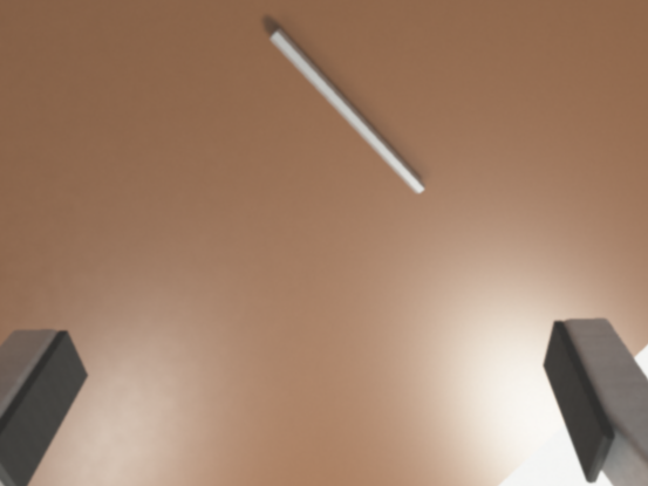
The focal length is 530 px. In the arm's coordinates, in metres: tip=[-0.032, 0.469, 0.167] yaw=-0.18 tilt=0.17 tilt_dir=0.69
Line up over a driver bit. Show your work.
Driver bit: at (346, 109)
Where the gripper would land: (306, 199)
Gap right in the picture ≈ 0.015 m
Gap up in the picture ≈ 0.031 m
Picture right, in the arm's axes = (cos(yaw), sin(yaw)) = (cos(-0.18), sin(-0.18)) = (0.984, -0.179)
Picture up, in the arm's axes = (-sin(yaw), cos(yaw)) = (0.179, 0.984)
Move = gap right × picture right + gap up × picture up = 0.015 × (0.984, -0.179) + 0.031 × (0.179, 0.984) = (0.020, 0.028) m
Goal = tip + move = (-0.032, 0.469) + (0.020, 0.028) = (-0.012, 0.497) m
Length of the move = √(0.020² + 0.028²) = 0.034 m
Already lined up (within 0.02 m)? 0.034 ≥ 0.02, so no
